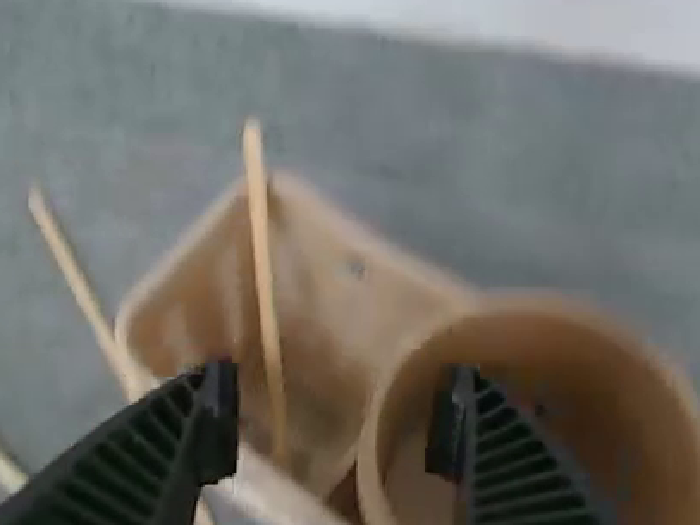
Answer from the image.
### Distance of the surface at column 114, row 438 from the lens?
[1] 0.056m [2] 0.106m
[2] 0.106m

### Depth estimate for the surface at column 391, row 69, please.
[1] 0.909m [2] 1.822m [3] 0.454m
[3] 0.454m

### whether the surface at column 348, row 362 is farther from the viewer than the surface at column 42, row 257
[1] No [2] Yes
[1] No

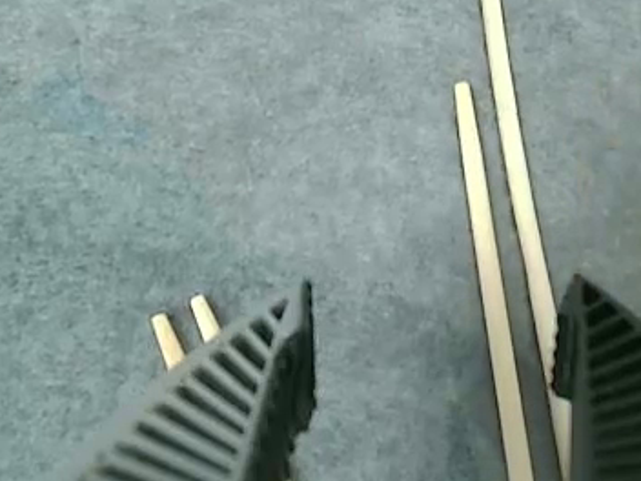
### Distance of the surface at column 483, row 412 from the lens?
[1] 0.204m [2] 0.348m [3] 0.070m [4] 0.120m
[1] 0.204m

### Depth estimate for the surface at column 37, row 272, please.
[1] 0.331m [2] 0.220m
[2] 0.220m

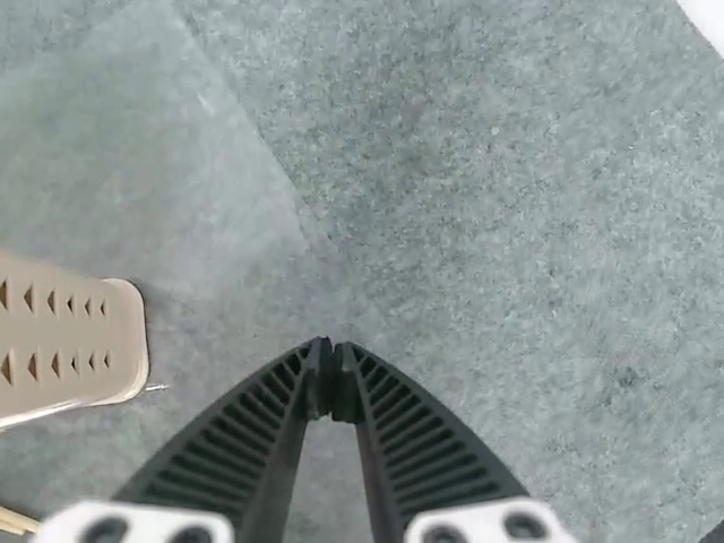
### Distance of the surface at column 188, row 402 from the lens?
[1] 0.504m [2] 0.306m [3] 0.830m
[2] 0.306m

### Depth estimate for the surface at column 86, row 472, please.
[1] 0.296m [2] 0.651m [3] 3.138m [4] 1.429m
[1] 0.296m

